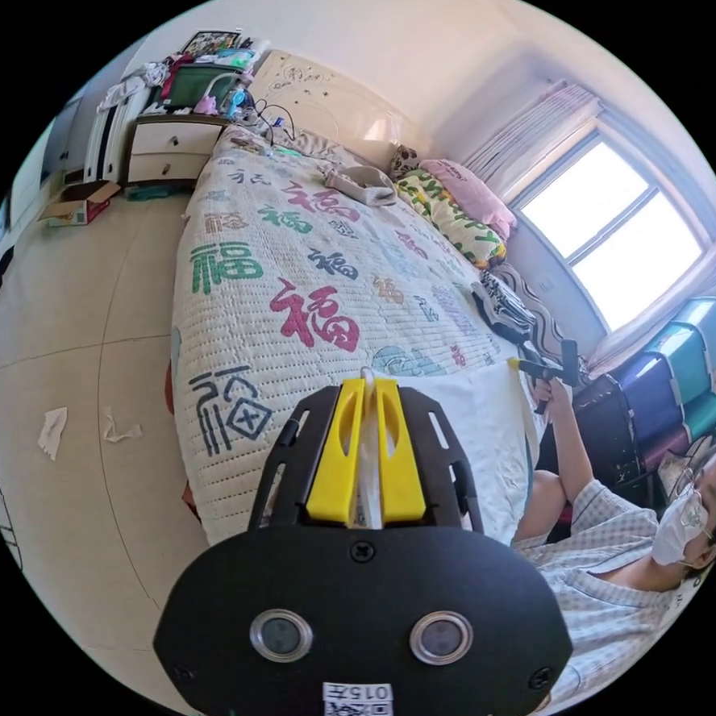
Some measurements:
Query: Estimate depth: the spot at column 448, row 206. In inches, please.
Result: 49.9 inches
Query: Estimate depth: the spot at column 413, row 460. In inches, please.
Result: 2.9 inches
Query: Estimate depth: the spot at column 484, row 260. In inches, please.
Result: 48.1 inches
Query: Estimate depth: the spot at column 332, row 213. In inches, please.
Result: 19.5 inches
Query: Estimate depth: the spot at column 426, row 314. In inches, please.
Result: 16.9 inches
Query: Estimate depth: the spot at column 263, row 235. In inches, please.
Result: 12.6 inches
